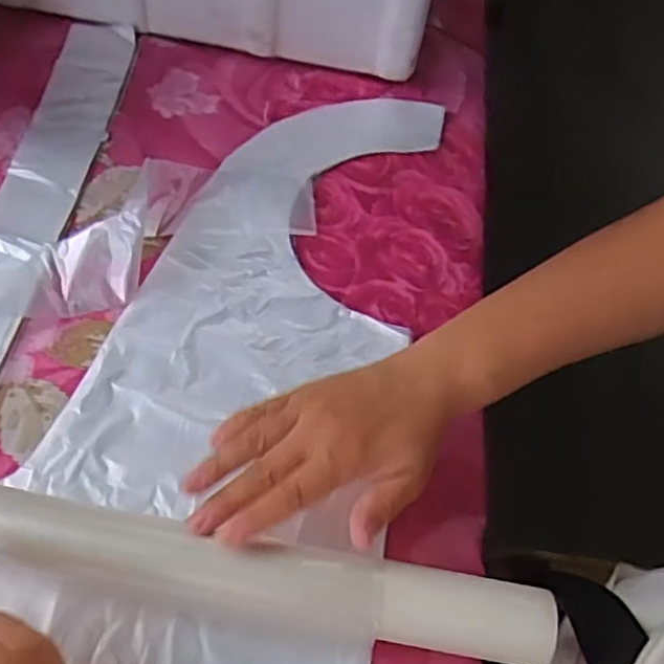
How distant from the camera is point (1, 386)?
40.5 cm

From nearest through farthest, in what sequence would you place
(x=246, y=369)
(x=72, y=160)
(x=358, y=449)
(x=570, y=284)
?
1. (x=358, y=449)
2. (x=570, y=284)
3. (x=246, y=369)
4. (x=72, y=160)

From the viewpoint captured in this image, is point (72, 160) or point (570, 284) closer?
point (570, 284)

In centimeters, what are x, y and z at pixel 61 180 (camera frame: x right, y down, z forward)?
(-20.4, -11.1, 50.7)

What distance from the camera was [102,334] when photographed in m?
0.437

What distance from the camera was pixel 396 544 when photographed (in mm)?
383

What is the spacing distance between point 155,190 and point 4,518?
260 millimetres

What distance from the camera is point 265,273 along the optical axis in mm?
477

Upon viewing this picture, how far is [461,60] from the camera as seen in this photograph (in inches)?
26.19

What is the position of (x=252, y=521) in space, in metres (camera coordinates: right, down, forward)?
(-0.039, 0.093, 0.318)

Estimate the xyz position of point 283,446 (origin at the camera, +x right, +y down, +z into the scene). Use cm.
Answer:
(-2.6, 6.0, 33.7)

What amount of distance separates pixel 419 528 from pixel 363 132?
13.39 inches

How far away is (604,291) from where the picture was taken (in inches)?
14.69

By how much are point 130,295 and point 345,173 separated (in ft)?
0.668

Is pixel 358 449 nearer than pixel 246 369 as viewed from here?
Yes

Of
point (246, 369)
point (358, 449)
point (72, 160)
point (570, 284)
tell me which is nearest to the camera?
point (358, 449)

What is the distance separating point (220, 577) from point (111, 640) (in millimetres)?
68

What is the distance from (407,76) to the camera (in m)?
0.628

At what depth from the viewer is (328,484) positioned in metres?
0.322

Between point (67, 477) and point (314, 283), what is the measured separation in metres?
0.208

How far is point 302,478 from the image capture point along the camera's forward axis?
1.051 ft

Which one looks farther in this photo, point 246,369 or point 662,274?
point 246,369

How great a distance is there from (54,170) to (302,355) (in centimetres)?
24.5
